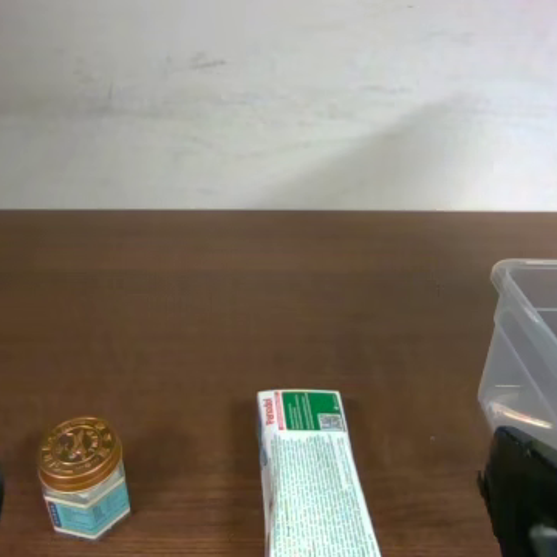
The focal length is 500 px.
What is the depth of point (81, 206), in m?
0.634
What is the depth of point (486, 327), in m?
0.421
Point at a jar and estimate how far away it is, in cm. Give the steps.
Position in the image: (82, 472)
Endpoints: (42, 484), (125, 473)
Span in the image = √((125 − 42)² + (484 − 473)²) = 84 px
Physical span ≈ 3.9 cm
Distance = focal length × physical span ÷ span in the image = 500 × 3.9 ÷ 84 = 23.2 cm
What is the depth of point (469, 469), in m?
0.297
